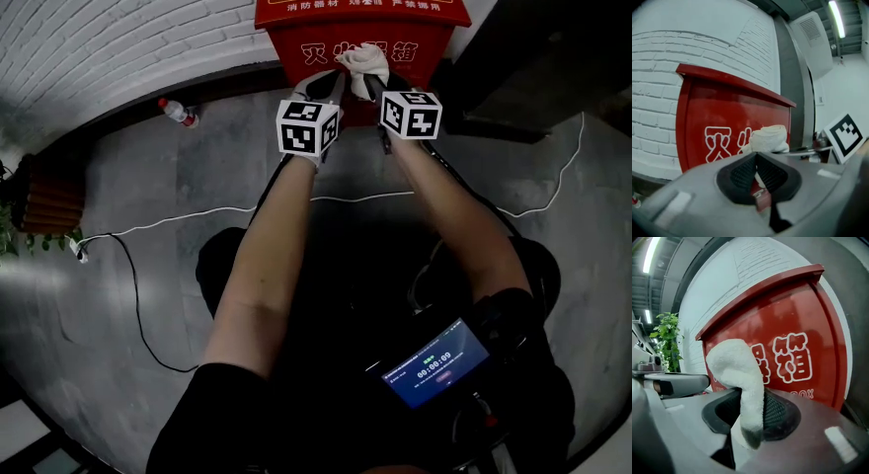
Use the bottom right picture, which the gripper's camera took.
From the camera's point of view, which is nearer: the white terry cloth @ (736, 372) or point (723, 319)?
white terry cloth @ (736, 372)

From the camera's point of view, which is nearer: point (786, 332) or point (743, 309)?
point (786, 332)

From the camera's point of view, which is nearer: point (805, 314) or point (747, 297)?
point (805, 314)

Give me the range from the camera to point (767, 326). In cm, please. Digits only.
10.0

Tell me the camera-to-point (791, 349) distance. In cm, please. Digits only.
8.6

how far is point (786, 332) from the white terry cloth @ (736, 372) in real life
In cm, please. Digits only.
8.6

